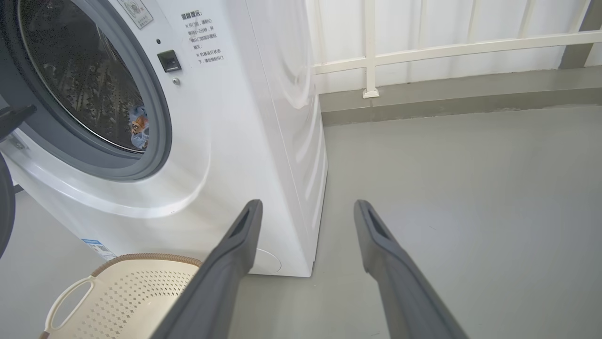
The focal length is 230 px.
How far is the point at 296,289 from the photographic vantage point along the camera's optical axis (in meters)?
0.462

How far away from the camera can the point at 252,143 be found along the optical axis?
27.6 centimetres

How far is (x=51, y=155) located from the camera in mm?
390

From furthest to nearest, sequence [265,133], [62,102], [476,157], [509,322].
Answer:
[476,157] → [62,102] → [509,322] → [265,133]

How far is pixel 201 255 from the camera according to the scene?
0.476 meters

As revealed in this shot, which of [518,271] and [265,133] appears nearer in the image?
[265,133]

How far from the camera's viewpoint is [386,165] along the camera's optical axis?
71.1cm

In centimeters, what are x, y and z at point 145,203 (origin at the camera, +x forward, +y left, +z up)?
(42.2, 28.2, -6.5)

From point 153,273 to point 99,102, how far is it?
1.309 ft

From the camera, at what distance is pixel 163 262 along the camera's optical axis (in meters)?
0.450

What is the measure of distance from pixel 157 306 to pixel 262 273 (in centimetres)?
25.2

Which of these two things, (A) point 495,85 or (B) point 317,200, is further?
(A) point 495,85

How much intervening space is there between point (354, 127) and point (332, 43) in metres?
0.349

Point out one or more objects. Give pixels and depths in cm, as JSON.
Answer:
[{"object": "washing machine", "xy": [244, 141], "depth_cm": 27.7}]

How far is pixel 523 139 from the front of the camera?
2.244ft

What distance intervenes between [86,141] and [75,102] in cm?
9.9

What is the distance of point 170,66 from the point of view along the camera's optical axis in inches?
10.01

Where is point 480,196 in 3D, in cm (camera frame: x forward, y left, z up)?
(55.0, -44.2, -6.8)
